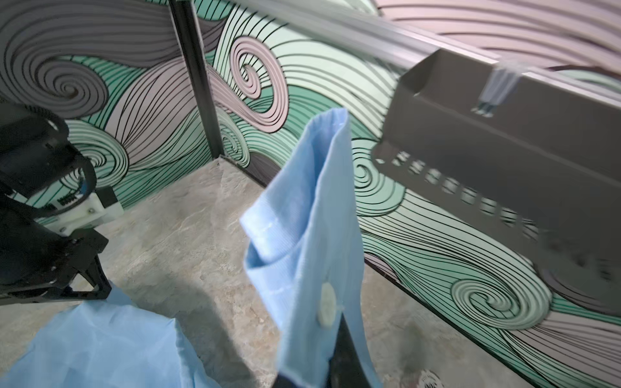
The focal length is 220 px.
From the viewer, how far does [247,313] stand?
1.282 feet

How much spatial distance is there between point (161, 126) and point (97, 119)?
11.3 cm

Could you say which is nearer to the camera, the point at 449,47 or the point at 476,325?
the point at 449,47

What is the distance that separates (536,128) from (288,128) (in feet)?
1.222

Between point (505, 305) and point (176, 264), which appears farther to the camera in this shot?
point (176, 264)

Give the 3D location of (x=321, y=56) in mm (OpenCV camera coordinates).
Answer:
(4, -191, 330)

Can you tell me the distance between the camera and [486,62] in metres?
0.194

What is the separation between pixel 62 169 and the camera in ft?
0.759

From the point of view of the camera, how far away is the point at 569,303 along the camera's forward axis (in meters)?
0.298

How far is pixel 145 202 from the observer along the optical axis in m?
0.510

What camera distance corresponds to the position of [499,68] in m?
0.191

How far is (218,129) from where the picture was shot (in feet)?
2.045

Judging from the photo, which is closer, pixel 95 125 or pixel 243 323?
pixel 243 323

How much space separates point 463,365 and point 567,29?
46.1 cm

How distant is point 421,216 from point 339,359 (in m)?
0.351

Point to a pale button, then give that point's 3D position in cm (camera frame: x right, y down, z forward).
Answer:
[327,309], at (0.3, 3.5, 6.9)

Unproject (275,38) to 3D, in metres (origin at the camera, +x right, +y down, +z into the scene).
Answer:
(-0.073, -0.238, 0.363)

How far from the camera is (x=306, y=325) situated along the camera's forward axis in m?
0.061
